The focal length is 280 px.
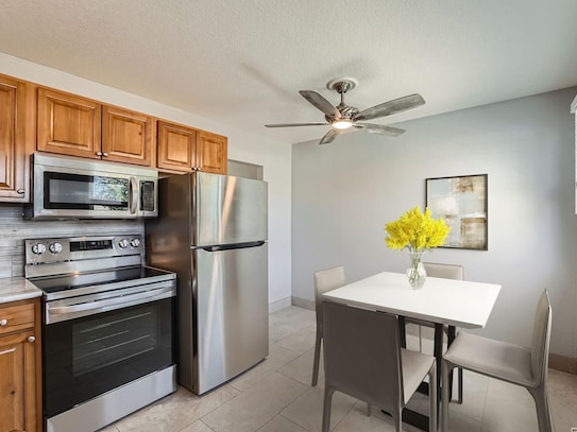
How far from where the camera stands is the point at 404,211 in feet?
10.8

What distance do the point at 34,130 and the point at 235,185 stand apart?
135 cm

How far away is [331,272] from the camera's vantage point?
250cm

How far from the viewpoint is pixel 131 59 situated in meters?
2.10

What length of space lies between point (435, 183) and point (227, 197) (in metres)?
2.23

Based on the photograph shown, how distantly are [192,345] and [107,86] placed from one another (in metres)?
2.30

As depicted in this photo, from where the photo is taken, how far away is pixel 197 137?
9.19ft

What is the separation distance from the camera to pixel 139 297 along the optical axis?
2048 millimetres

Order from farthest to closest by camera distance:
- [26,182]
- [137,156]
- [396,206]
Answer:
1. [396,206]
2. [137,156]
3. [26,182]

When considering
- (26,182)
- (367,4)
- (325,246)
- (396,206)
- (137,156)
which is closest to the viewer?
(367,4)

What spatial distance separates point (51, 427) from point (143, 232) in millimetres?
1452

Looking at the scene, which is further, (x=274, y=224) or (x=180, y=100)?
(x=274, y=224)

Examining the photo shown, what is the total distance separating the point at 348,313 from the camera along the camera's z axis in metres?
1.43

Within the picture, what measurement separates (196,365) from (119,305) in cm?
74

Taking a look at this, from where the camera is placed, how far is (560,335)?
241 cm

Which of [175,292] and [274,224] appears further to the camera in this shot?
[274,224]

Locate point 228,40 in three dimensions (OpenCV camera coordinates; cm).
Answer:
(-38, -114, 187)

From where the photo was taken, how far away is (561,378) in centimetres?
229

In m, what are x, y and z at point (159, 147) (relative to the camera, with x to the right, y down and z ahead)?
(-1.12, -0.61, 2.55)

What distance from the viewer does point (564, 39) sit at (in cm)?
173

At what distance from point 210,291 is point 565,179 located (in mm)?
3167

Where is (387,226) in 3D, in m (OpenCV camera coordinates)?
(0.75, 0.08, 2.10)

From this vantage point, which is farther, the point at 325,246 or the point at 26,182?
the point at 325,246
